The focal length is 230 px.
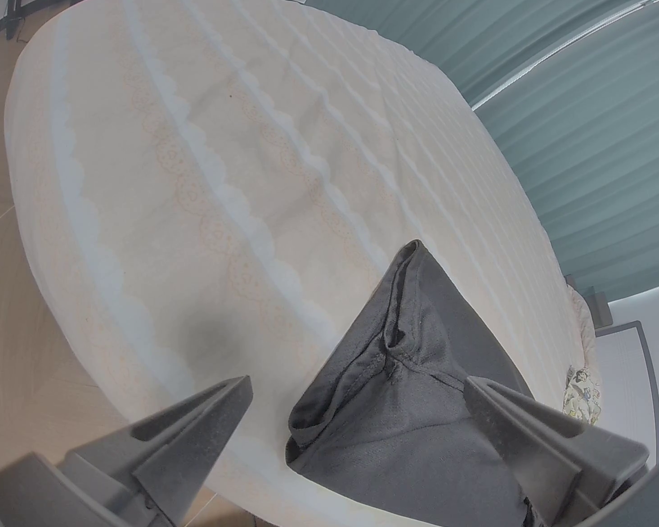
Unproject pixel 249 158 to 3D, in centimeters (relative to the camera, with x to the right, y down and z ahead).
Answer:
(-5.5, -7.1, 15.0)

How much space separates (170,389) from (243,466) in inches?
2.00

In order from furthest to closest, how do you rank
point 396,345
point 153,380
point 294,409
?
point 396,345 > point 294,409 > point 153,380

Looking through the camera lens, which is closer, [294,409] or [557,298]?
[294,409]

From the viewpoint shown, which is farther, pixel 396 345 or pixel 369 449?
pixel 396 345

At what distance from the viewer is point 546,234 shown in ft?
3.170

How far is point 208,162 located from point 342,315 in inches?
5.06

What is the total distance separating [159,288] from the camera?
99 millimetres

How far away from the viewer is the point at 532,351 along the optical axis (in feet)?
1.089

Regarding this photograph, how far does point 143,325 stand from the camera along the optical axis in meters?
0.090

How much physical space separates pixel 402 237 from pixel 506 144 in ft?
5.111

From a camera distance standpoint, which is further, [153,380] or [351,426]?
[351,426]

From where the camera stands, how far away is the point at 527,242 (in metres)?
0.559

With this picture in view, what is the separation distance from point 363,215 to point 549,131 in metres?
1.626

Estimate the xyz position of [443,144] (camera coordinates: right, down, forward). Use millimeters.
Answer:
(216, -234, 391)

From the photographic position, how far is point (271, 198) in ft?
0.489

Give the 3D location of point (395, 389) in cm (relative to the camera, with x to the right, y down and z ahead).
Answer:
(4.1, 8.2, 13.6)

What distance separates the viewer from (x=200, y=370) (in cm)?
9.7

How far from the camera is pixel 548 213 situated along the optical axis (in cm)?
114.7

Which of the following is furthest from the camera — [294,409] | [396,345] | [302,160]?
[302,160]

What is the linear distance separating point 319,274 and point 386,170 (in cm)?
15.1

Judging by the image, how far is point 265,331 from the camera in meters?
0.119
